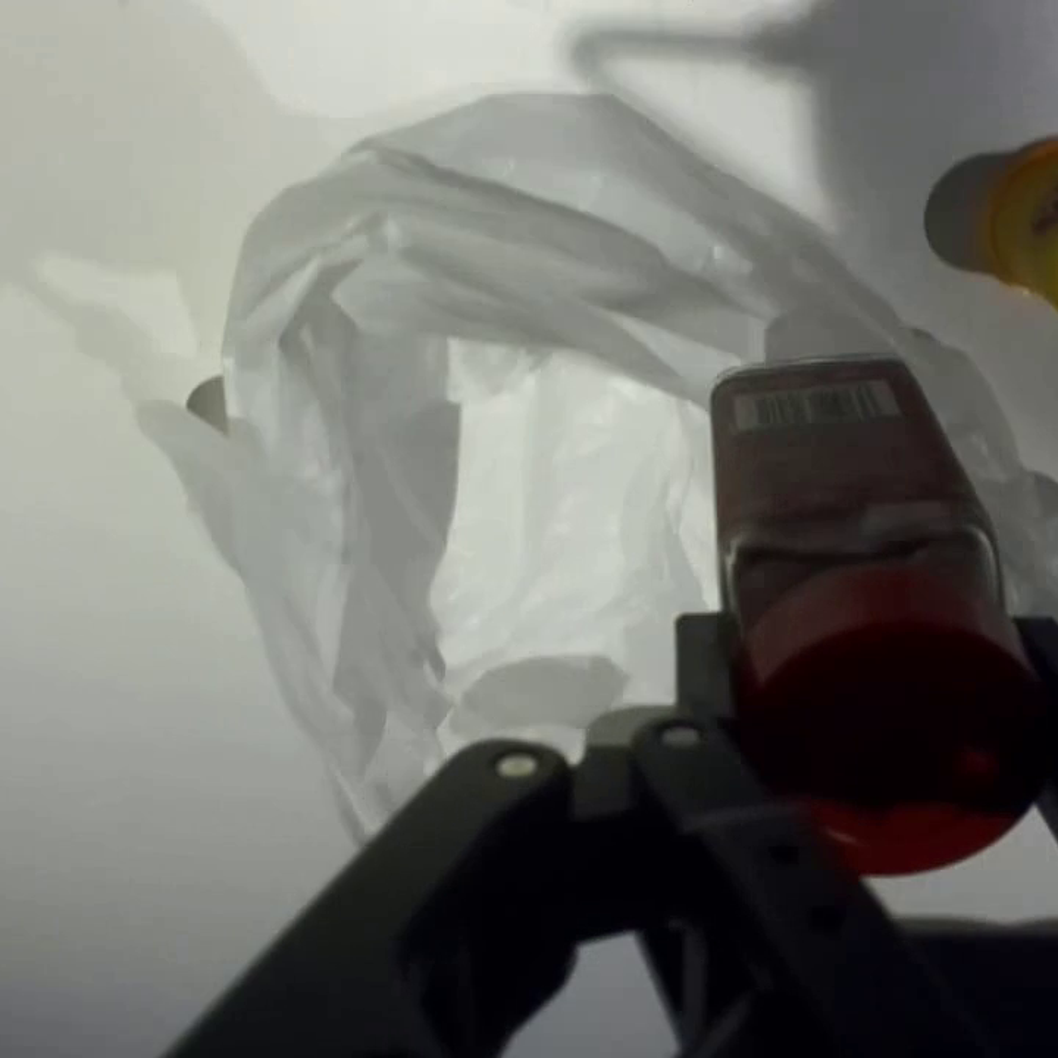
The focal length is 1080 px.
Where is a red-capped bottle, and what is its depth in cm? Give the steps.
Pixel: (888, 692)
Endpoints: (740, 629), (1001, 600)
Size in pixels = sqrt((1001 - 740)^2 + (629 - 600)^2) = 263 px
Physical size: about 3.6 cm
Distance from the camera = focal length * physical size / size in pixels = 1080 * 3.6 / 263 = 14.8 cm
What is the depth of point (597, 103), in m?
0.34
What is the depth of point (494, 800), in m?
0.11
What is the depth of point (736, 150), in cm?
34.3
